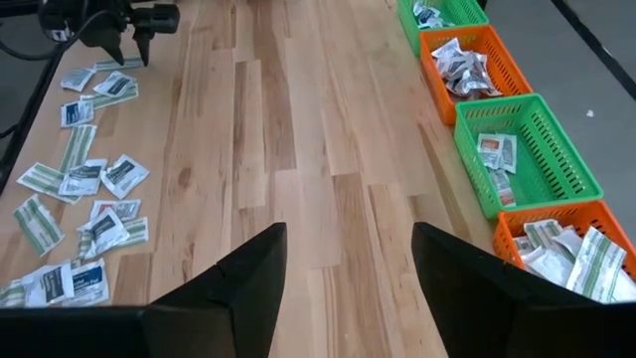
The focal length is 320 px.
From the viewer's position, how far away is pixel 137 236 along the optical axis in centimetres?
39.1

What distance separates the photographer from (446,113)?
17.20 inches

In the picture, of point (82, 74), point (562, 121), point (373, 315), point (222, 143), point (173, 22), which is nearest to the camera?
point (373, 315)

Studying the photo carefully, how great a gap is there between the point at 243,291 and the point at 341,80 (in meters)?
0.489

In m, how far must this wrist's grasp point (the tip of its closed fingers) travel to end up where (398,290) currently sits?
0.270

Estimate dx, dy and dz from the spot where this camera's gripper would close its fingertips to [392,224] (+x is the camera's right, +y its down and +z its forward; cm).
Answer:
(7.1, 3.6, 27.9)

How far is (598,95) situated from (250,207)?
1925 millimetres

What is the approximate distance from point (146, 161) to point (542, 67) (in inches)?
77.57

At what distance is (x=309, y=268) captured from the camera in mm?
365

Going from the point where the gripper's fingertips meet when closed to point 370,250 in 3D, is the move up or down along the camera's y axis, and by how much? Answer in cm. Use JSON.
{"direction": "down", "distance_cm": 6.4}

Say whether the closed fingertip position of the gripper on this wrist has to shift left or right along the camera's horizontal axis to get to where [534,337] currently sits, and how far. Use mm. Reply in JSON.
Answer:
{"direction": "right", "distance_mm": 25}

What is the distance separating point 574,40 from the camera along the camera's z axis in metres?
1.798

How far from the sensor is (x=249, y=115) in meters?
0.486

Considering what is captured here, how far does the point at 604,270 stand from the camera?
294mm

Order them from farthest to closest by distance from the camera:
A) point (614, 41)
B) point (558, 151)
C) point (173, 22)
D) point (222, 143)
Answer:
point (614, 41) > point (173, 22) > point (222, 143) > point (558, 151)

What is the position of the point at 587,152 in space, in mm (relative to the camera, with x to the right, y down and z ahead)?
(1173, -117, 1418)

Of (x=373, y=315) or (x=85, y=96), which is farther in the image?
(x=85, y=96)

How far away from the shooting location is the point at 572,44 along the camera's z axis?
1.780m

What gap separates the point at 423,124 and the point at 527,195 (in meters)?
0.161

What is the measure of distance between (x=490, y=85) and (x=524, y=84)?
4.6cm

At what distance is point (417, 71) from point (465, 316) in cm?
50.5

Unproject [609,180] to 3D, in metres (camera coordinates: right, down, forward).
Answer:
(1.202, 0.007, 1.342)

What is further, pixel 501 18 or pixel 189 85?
pixel 501 18

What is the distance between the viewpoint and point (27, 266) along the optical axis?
0.378 meters

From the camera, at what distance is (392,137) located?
1.489 feet

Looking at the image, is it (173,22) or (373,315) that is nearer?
(373,315)

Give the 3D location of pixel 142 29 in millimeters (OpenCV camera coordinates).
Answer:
(-285, -235, 501)
